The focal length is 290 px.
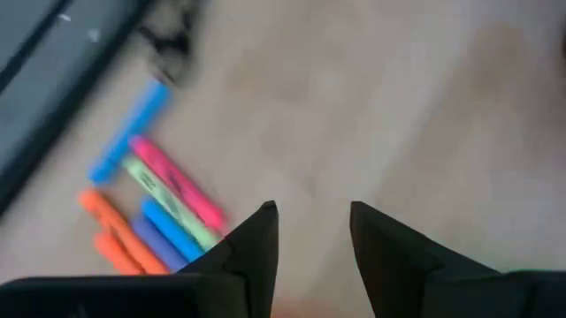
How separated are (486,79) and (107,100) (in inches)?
15.41

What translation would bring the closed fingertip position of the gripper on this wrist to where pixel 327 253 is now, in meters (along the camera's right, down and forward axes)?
(0.029, 0.067, 0.158)

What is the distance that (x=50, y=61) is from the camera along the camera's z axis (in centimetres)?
31.8

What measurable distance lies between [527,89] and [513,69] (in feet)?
0.08

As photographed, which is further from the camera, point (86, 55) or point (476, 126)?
point (86, 55)

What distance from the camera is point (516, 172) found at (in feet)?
0.86

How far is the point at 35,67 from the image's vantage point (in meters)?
0.32

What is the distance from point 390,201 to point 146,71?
286 mm

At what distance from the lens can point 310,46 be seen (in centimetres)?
29.7

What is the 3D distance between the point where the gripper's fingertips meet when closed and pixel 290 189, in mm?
169

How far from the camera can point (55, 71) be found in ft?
1.03

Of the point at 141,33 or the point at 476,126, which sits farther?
the point at 141,33

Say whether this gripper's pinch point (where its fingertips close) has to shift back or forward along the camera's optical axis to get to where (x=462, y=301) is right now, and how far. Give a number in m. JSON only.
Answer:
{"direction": "back", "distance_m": 0.061}

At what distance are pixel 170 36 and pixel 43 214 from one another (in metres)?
0.23

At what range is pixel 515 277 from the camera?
3.9cm

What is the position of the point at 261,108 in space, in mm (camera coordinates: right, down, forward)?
(-25, -55, 293)

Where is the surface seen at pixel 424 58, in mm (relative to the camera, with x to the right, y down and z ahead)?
(139, -104, 286)

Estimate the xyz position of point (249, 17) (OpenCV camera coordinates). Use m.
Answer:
(-0.038, -0.156, 0.307)

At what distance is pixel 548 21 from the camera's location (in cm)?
28.0

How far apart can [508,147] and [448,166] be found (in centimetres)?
5.8

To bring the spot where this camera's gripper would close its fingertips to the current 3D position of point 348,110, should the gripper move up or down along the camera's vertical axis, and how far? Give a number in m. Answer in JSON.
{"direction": "up", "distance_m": 0.070}

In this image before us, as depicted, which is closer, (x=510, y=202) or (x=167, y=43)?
(x=510, y=202)

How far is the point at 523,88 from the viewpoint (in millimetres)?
274

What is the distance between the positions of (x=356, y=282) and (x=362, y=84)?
191mm

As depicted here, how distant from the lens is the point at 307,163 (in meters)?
0.28
